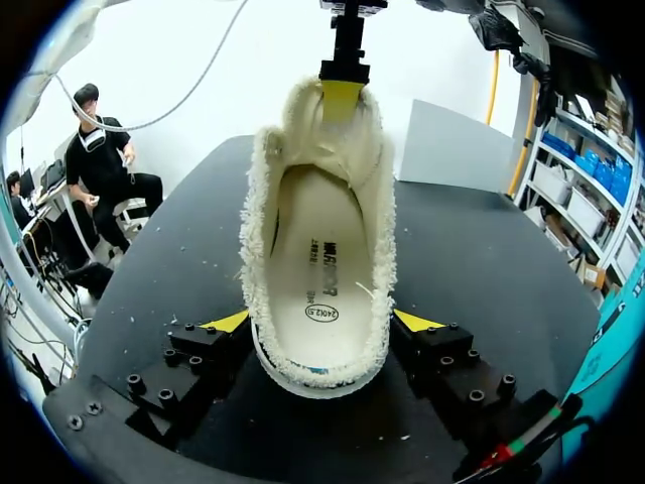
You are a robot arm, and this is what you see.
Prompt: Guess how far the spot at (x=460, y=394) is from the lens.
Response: 0.041 metres

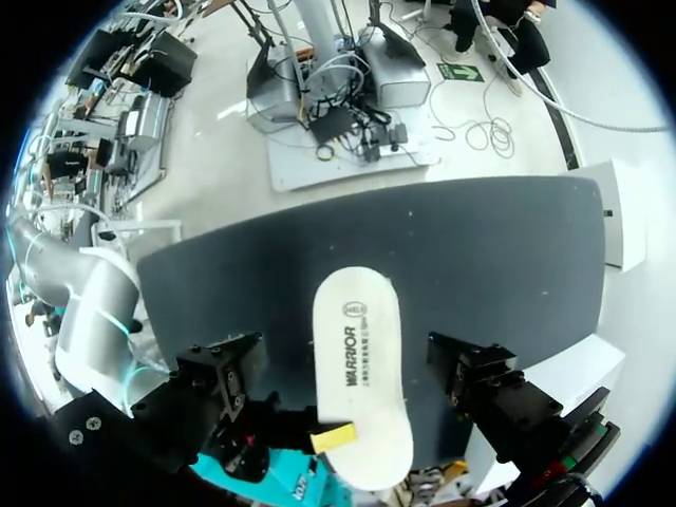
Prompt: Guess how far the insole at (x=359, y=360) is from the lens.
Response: 0.160 metres

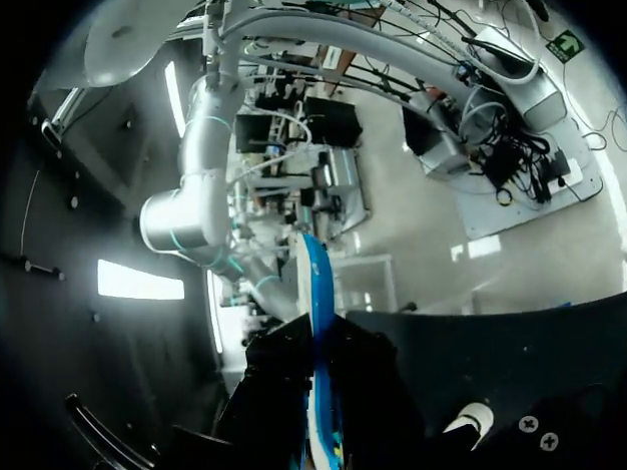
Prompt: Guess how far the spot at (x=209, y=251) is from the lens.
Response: 0.469 metres

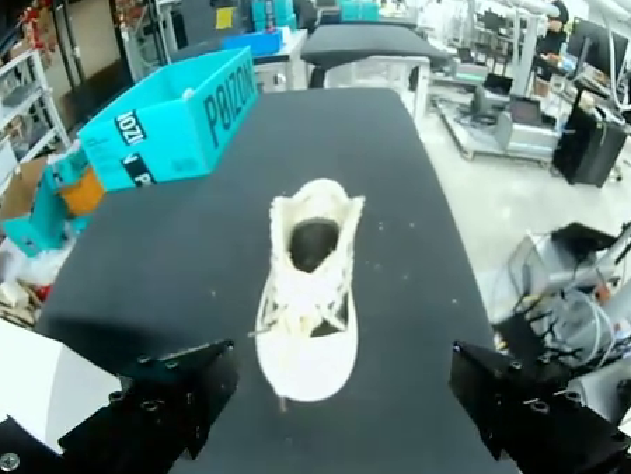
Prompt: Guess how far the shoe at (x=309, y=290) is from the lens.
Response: 0.245 metres

